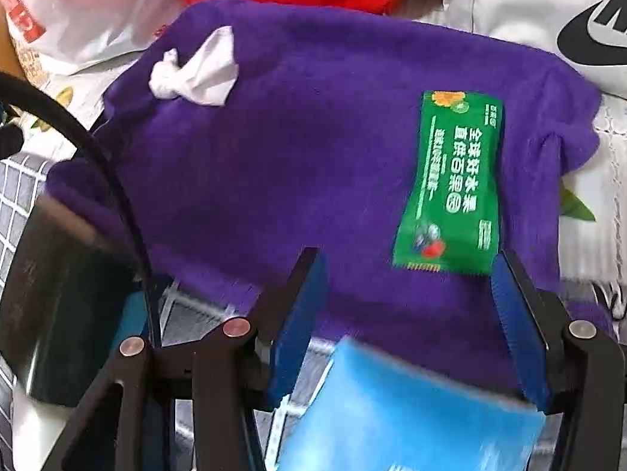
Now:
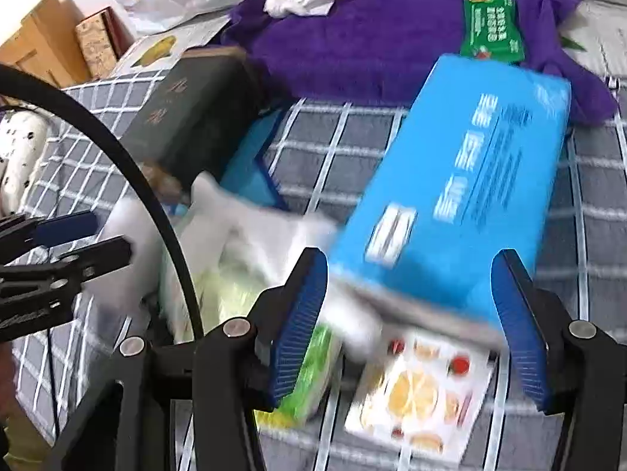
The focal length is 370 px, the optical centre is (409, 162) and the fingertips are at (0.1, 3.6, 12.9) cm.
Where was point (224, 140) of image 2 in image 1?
[100, 322]
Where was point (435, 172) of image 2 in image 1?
out of view
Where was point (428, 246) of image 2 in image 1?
out of view
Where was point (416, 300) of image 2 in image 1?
out of view
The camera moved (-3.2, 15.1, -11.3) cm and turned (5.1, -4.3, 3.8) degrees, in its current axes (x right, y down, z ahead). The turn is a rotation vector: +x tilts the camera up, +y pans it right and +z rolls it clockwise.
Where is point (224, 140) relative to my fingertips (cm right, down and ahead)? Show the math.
Match in image 1: (100, 322)
Lens distortion: too large to triangulate
Depth by eye ~ 26.0 cm
Right of the camera ~ -14.3 cm
Down from the camera ~ -1.7 cm
From the fingertips = (right, down, depth) - fingertips = (-14.3, -1.7, 26.0) - (0.1, 3.6, 12.9) = (-14.4, -5.3, 13.1) cm
Between the fingers? no
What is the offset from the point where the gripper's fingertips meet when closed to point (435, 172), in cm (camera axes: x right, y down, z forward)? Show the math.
Match in image 1: out of view, so can't triangulate
Depth by eye ~ 17.4 cm
Right of the camera = (x - centre x) * depth / focal length = (435 - 409) * 17.4 / 370 = 1.2 cm
Down from the camera = (y - centre y) * depth / focal length = (172 - 162) * 17.4 / 370 = 0.5 cm
From the fingertips = (right, down, depth) - fingertips = (1.2, 0.5, 17.4) - (0.1, 3.6, 12.9) = (1.1, -3.1, 4.5) cm
Between the fingers? no
